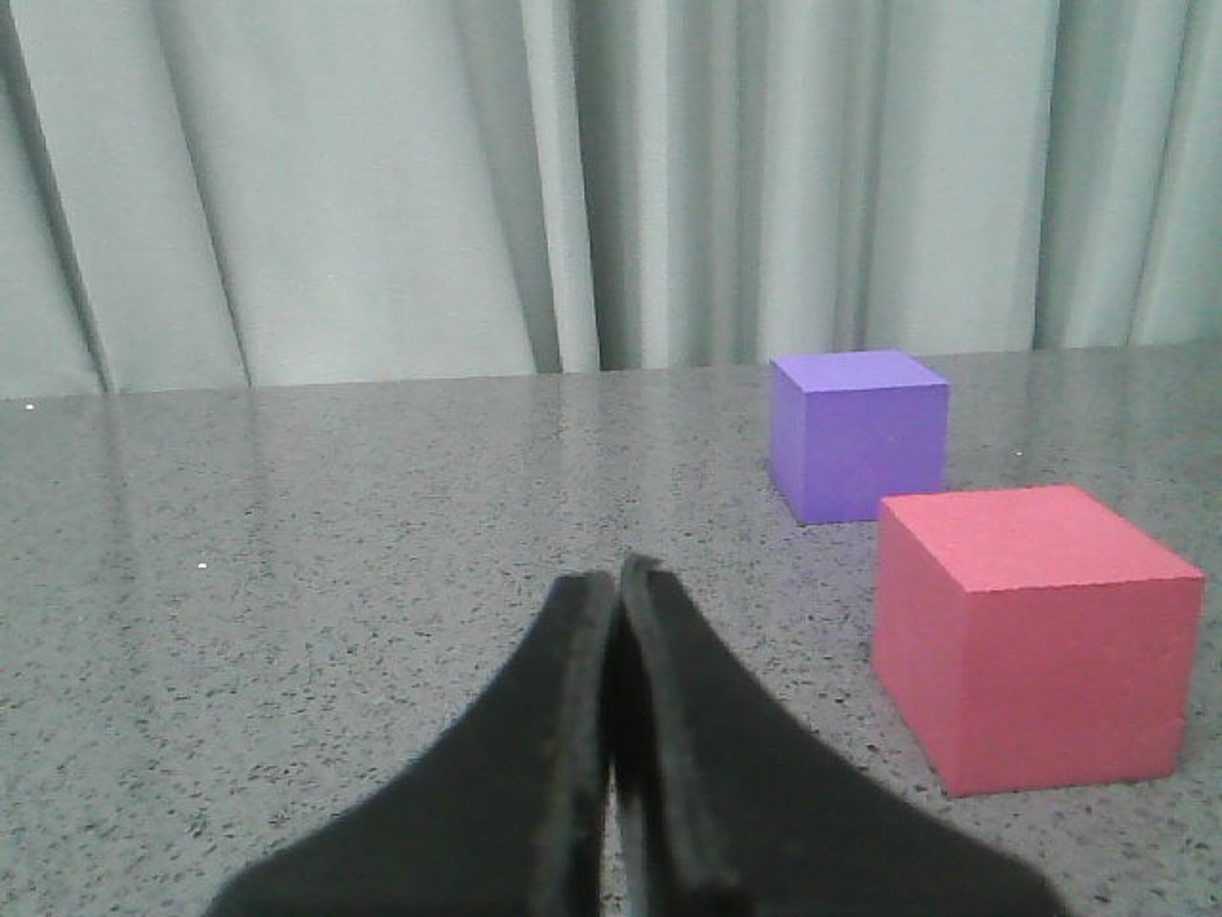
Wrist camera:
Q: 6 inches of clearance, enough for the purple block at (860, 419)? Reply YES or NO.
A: YES
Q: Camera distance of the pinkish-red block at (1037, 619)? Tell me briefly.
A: The range from the camera to the pinkish-red block at (1037, 619) is 8.9 inches.
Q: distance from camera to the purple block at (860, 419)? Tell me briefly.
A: From the lens, the purple block at (860, 419) is about 15.2 inches away.
